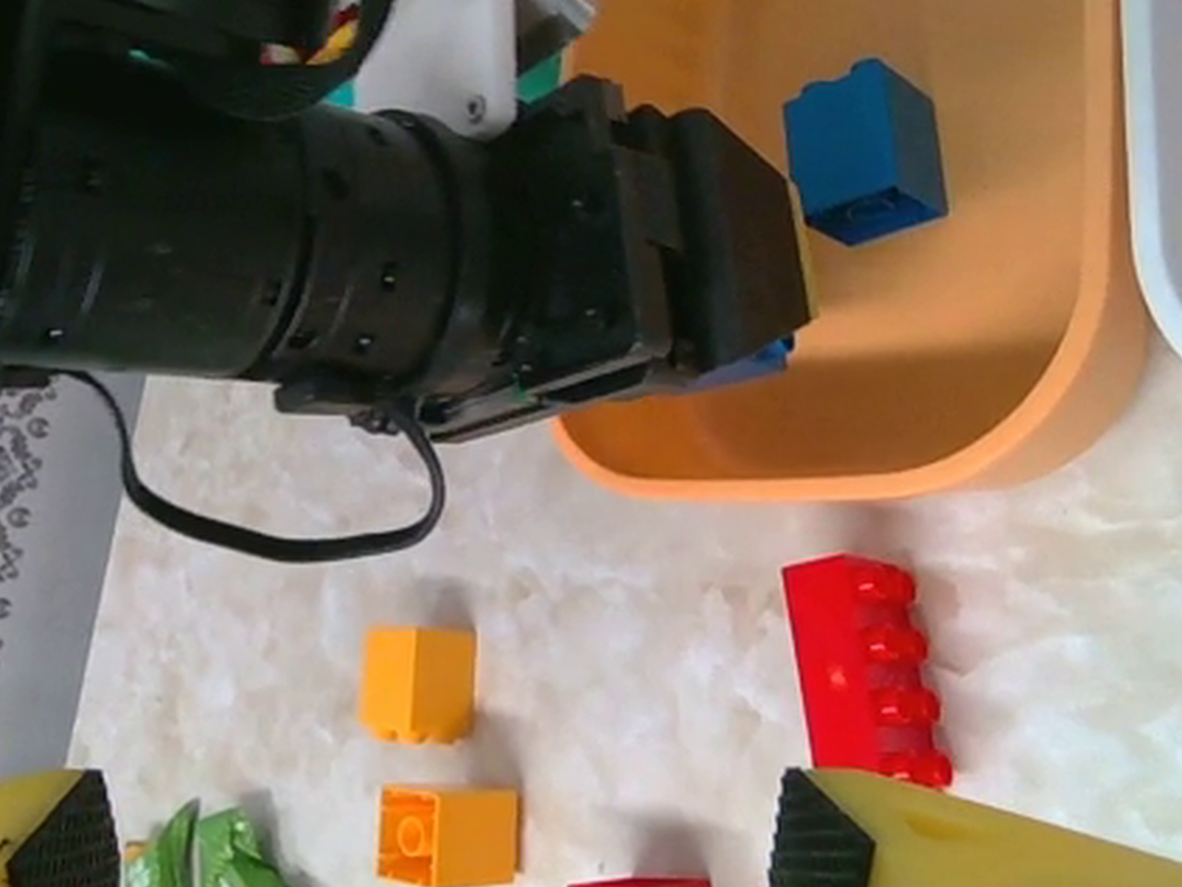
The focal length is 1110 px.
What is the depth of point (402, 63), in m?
0.255
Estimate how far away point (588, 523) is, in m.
0.403
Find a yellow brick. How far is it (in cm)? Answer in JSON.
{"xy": [419, 669], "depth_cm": 41.4}
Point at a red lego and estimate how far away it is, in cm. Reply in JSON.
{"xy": [868, 705], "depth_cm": 27.9}
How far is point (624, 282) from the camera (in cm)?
20.8
